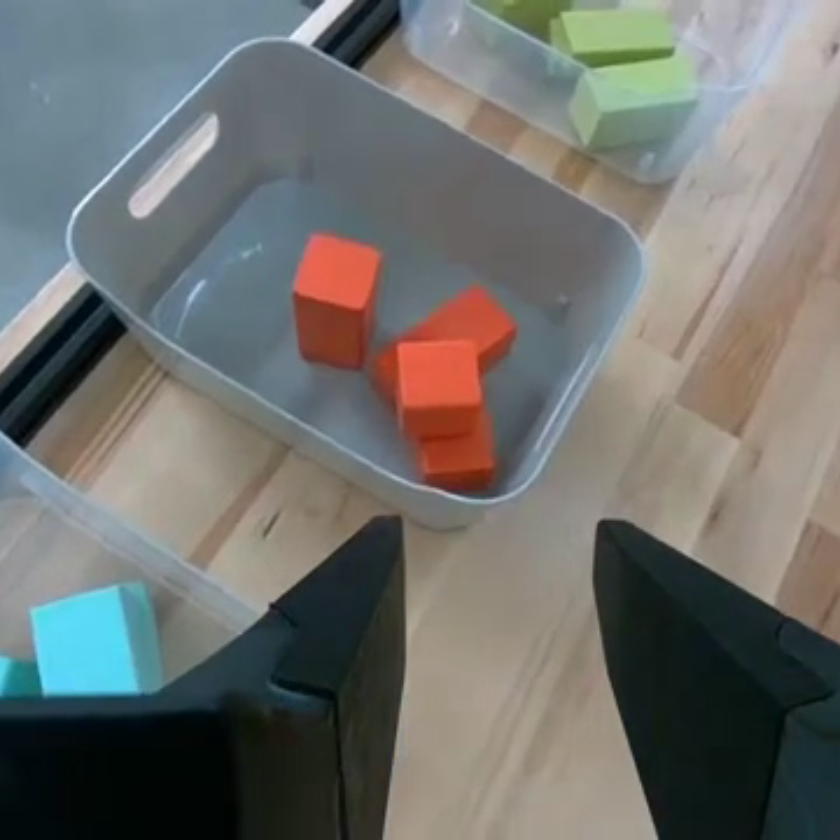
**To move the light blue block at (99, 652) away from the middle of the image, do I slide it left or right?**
Left

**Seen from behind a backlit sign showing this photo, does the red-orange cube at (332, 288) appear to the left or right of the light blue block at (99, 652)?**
Left

